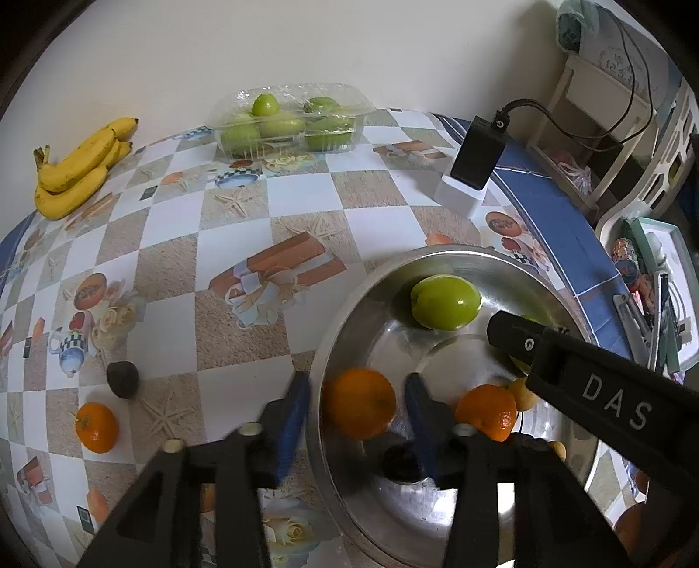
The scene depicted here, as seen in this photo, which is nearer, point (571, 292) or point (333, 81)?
point (571, 292)

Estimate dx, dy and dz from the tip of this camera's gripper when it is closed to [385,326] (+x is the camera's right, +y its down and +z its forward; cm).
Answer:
(2.1, -2.2, 4.7)

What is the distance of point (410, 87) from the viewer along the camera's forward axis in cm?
33.2

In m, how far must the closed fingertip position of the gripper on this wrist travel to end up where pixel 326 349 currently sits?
0.021

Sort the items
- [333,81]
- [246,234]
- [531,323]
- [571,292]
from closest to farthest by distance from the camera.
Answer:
1. [531,323]
2. [246,234]
3. [571,292]
4. [333,81]

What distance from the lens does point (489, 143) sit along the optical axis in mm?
183

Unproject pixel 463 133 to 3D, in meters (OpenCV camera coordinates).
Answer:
(0.184, -0.292, 0.355)

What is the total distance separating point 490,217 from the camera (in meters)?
0.259

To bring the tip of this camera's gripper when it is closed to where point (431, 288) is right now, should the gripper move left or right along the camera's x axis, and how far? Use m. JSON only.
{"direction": "right", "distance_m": 0.050}

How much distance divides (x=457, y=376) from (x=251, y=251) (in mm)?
179

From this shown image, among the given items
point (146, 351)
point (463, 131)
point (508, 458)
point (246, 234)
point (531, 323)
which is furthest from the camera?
point (463, 131)

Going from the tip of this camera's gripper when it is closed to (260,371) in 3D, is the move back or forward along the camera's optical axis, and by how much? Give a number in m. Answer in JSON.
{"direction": "forward", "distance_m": 0.029}

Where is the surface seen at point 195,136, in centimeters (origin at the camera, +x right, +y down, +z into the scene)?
(-23.1, -24.9, 28.3)

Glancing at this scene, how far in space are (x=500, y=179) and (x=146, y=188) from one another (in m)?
0.463

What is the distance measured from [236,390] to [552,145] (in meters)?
0.715

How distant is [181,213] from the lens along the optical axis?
8.17 inches

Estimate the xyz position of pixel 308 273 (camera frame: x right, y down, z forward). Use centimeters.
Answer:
(-3.4, -2.5, 19.6)

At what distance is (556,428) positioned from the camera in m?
0.157

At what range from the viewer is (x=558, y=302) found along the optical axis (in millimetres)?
179

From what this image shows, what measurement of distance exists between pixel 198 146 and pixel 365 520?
16.71 inches

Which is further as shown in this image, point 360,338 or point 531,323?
point 360,338

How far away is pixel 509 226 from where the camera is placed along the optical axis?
10.16 inches

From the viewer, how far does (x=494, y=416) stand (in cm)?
12.9

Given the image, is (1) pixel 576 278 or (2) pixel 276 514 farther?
(1) pixel 576 278

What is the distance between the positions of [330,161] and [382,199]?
80mm

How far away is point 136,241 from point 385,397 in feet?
0.842

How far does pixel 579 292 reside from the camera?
0.230 metres
